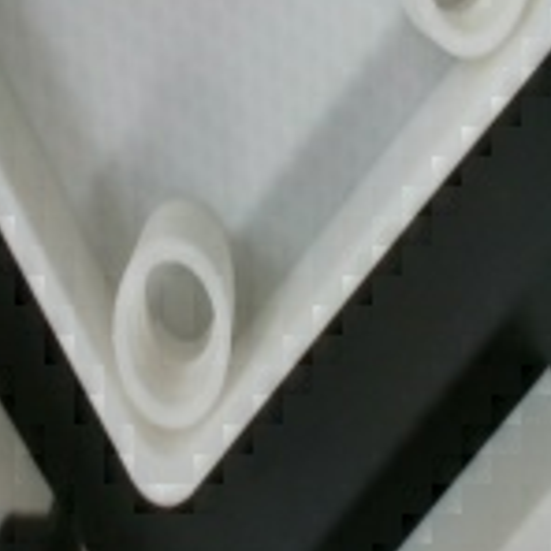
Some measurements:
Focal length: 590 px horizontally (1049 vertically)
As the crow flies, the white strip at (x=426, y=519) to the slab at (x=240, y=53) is 10.9 centimetres.
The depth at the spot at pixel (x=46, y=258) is 16.2 centimetres.
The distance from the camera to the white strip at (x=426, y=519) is 20.5 centimetres.
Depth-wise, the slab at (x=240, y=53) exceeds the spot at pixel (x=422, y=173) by 2.6 centimetres.
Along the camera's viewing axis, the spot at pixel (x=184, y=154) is 18.6 centimetres out.
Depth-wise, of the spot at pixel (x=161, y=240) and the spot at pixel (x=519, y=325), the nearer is the spot at pixel (x=161, y=240).
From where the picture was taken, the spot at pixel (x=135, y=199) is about 18.9 centimetres away.
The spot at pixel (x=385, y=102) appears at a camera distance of 18.5 centimetres.
